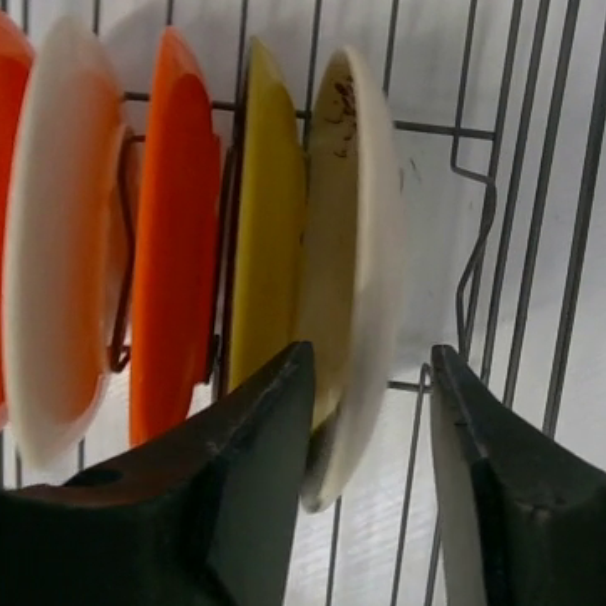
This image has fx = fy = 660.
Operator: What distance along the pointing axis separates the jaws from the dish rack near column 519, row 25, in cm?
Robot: 17.0 cm more.
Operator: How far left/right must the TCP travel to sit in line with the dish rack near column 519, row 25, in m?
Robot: Should be 0.057 m right.
